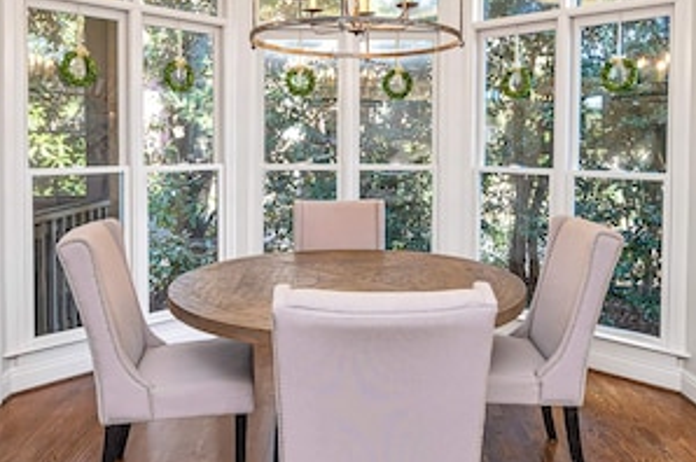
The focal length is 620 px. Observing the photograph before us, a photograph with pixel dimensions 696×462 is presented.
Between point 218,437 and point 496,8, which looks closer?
point 218,437

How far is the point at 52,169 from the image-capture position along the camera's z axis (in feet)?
11.3

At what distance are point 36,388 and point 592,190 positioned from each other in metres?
3.22

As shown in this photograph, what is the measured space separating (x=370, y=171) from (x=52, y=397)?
2185mm

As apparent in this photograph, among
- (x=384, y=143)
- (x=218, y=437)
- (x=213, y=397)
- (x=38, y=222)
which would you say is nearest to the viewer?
(x=213, y=397)

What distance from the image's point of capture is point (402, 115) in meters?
4.10

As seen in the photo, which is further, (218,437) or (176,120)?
(176,120)

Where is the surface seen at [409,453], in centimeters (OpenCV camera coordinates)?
(16, 51, 153)

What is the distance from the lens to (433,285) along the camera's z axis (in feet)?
7.58

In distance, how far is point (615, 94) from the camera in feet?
11.0

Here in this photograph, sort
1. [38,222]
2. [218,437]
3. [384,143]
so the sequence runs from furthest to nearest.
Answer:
[384,143], [38,222], [218,437]

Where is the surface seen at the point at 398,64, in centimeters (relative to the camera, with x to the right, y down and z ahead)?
(35, -113, 400)

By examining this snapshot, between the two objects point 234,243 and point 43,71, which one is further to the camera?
point 234,243

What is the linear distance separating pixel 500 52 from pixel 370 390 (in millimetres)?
2968

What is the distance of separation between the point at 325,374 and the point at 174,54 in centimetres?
295

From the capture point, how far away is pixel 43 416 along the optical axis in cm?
321

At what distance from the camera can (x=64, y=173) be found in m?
3.49

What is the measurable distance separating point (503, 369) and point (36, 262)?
99.3 inches

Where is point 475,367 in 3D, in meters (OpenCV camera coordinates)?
(0.30, 0.30, 1.45)

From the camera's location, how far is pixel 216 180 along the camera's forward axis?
4.13m

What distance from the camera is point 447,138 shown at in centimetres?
400

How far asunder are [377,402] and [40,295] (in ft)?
8.73

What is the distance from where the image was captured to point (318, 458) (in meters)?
1.55
